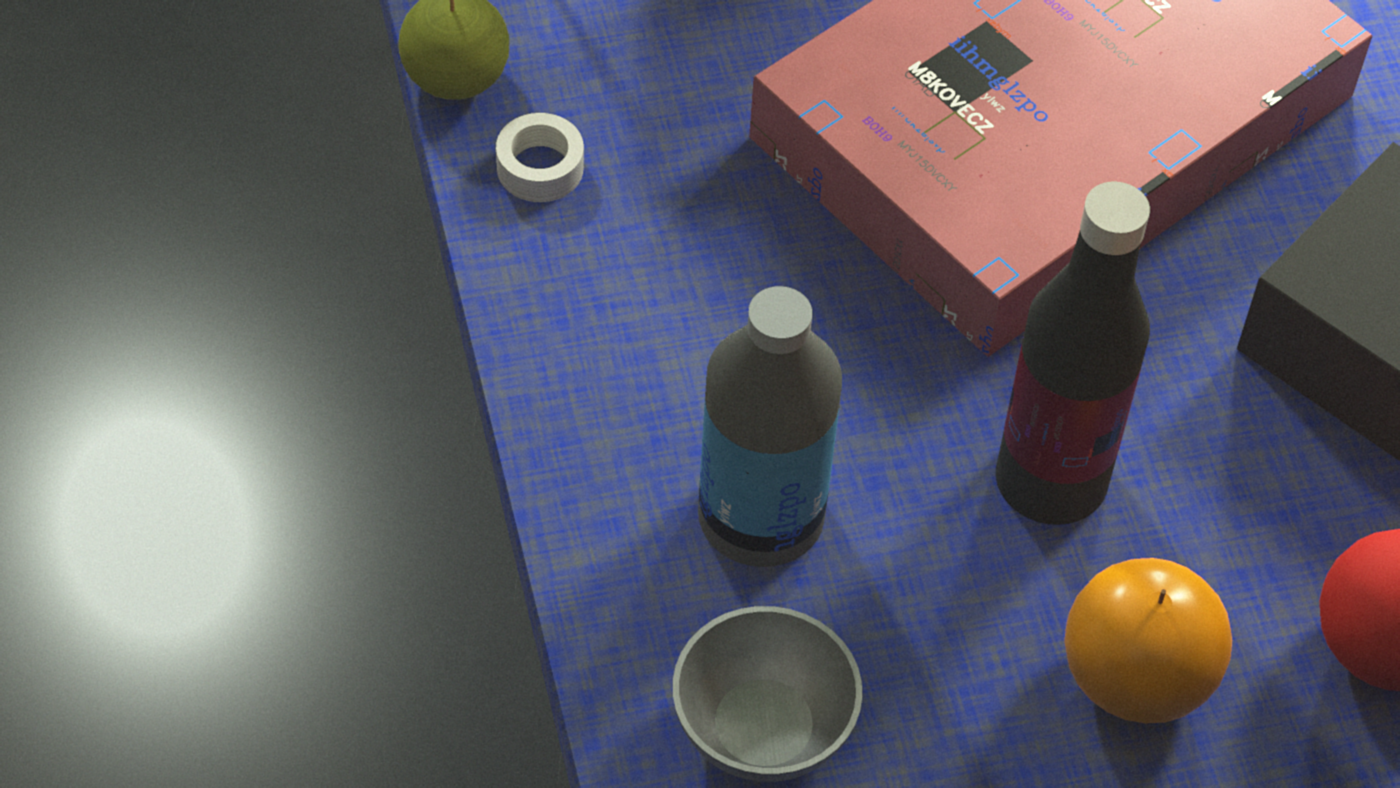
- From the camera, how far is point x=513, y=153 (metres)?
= 1.67
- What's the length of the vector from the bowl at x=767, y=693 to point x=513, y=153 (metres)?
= 0.37
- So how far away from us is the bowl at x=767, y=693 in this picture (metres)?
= 1.49
